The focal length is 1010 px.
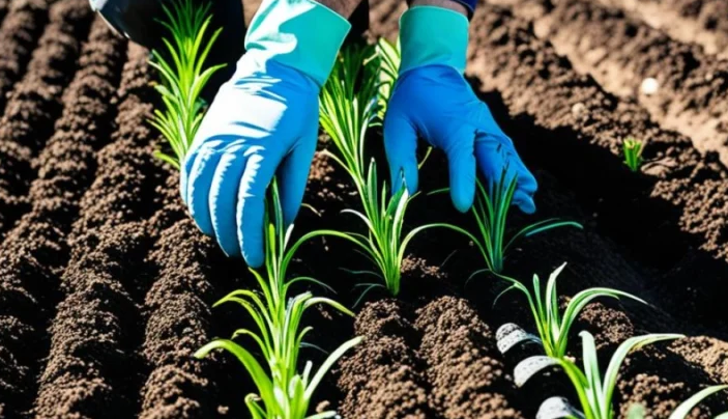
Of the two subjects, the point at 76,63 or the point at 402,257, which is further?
the point at 76,63

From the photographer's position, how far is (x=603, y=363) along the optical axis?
206cm

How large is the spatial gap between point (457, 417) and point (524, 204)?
750 millimetres

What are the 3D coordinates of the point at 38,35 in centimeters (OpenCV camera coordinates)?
(-124, -66, 390)

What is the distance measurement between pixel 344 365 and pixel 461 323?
0.26 metres

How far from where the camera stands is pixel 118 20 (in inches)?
117

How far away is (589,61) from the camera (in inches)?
147

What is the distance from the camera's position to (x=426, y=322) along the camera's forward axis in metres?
2.18

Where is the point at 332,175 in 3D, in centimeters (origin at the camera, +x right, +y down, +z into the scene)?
(-8, -9, 275)

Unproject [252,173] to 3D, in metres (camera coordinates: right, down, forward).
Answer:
(-0.24, -0.08, 2.21)

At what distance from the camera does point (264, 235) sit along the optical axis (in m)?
2.27

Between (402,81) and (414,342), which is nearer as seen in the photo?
(414,342)

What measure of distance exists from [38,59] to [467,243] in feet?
6.22

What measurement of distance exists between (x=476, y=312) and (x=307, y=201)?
0.61 metres

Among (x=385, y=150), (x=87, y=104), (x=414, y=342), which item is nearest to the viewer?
(x=414, y=342)

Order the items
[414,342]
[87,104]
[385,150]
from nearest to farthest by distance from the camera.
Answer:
[414,342], [385,150], [87,104]

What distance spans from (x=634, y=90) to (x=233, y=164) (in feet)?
5.77

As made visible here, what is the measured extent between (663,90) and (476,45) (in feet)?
2.39

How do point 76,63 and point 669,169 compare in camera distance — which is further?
point 76,63

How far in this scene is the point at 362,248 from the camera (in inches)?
96.3

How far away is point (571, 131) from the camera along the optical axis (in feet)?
9.90

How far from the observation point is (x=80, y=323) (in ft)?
7.19

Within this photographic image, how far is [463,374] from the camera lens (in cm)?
198
